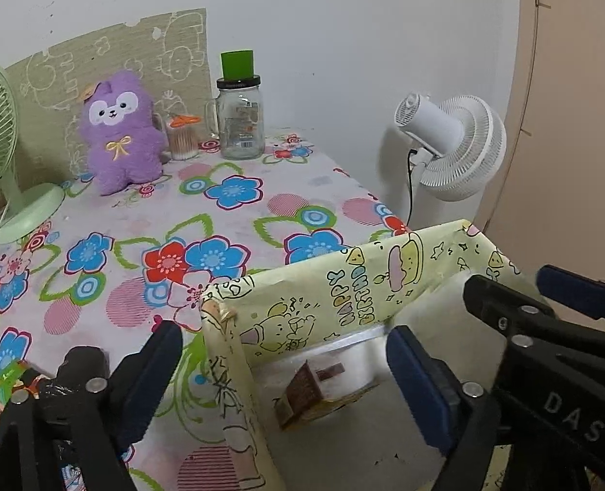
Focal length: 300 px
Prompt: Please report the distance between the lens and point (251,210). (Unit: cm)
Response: Roughly 37.5 cm

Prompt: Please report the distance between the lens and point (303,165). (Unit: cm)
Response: Roughly 47.8 cm

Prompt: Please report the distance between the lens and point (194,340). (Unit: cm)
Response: Roughly 23.2 cm

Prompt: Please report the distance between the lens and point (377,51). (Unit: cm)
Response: Roughly 59.9 cm

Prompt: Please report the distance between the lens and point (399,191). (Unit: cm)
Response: Roughly 92.7 cm

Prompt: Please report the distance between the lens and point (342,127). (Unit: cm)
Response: Roughly 70.0 cm

